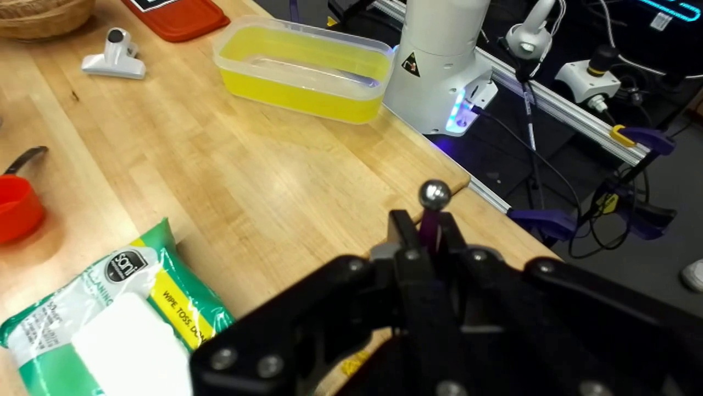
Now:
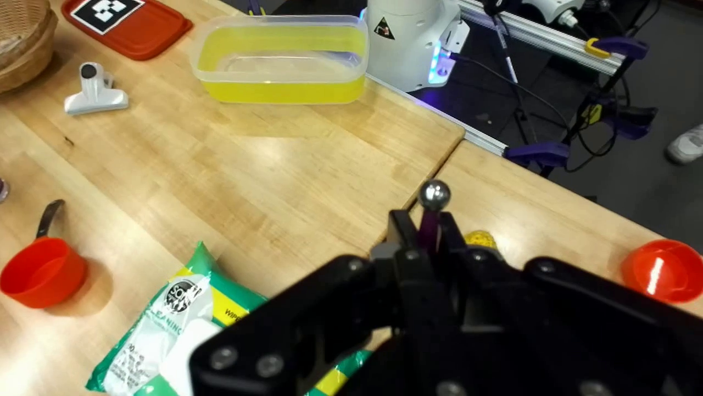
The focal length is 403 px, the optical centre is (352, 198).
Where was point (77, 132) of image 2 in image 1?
[86, 90]
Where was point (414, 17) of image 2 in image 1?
[443, 59]
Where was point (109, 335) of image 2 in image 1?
[39, 290]
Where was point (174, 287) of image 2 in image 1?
[120, 255]
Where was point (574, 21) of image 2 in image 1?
[604, 106]
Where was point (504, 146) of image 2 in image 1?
[508, 207]
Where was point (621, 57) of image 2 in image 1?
[646, 150]
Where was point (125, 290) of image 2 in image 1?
[74, 249]
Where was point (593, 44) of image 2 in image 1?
[619, 130]
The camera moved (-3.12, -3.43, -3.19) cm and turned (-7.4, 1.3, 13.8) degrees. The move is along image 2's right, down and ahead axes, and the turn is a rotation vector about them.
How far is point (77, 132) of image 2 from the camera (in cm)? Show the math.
Match in image 1: (86, 90)
Lens distortion: small
Without the rotation = (86, 90) rotated by (7.4, -1.3, -13.8) degrees = (38, 103)
Parallax in x = 38 - 77 = -39 px
Pixels from centre = 38 - 352 = -314 px
Depth = (focal length * move right - pixels from centre * move ahead) / parallax = (403 * (-3.12) - (-314) * (-3.19)) / (-39) = (-1257.36 - 1001.66) / (-39) = -2259.02 / (-39) = 57.9 cm
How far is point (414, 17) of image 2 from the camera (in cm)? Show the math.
Match in image 1: (443, 59)
Lens distortion: small
Without the rotation = (443, 59) rotated by (7.4, -1.3, -13.8) degrees = (394, -19)
Parallax in y = -19 - 17 = -36 px
Pixels from centre = -19 - 198 = -217 px
Depth = (focal length * move down - pixels from centre * move ahead) / parallax = (403 * (-3.43) - (-217) * (-3.19)) / (-36) = (-1382.29 - 692.23) / (-36) = -2074.52 / (-36) = 57.6 cm
